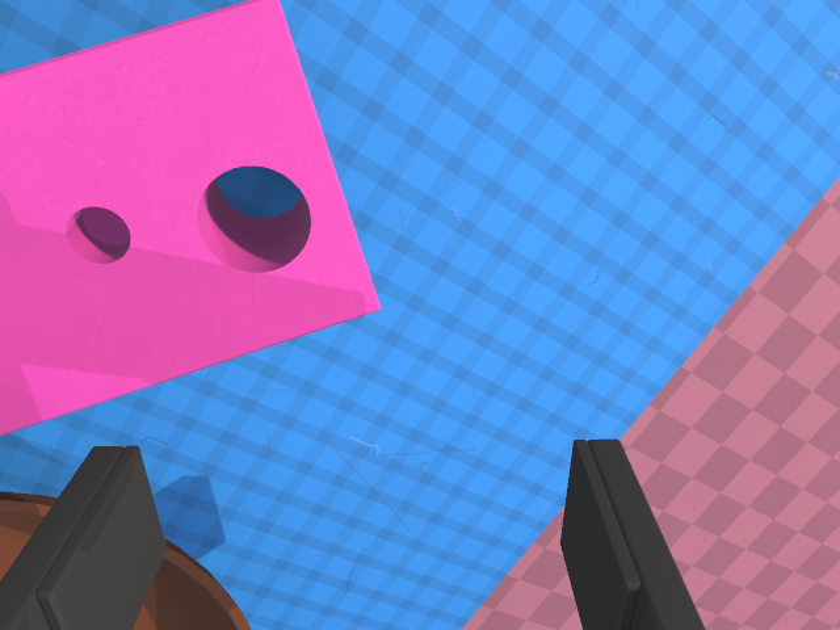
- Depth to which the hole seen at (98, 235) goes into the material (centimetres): 1.0
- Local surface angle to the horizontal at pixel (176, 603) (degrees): 26
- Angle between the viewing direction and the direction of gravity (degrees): 27
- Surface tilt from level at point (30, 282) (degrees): 0
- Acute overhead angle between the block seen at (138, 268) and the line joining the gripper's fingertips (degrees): 15
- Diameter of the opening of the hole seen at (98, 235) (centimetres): 1.0
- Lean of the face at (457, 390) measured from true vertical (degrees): 90
